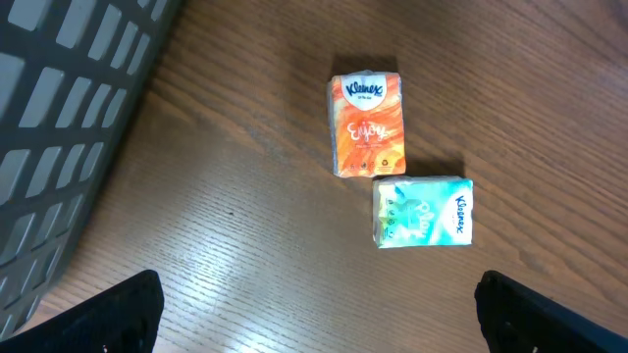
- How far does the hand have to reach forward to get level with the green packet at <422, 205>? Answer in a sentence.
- The forward offset of the green packet at <422, 205> from the gripper's fingertips along the gripper's pointing direction is 133 mm.
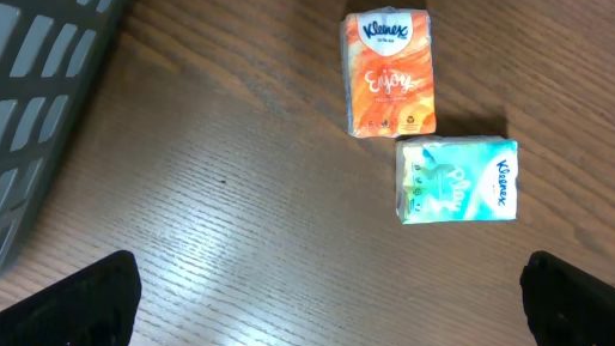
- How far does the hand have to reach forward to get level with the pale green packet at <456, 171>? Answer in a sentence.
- The forward offset of the pale green packet at <456, 171> from the gripper's fingertips along the gripper's pointing direction is 133 mm.
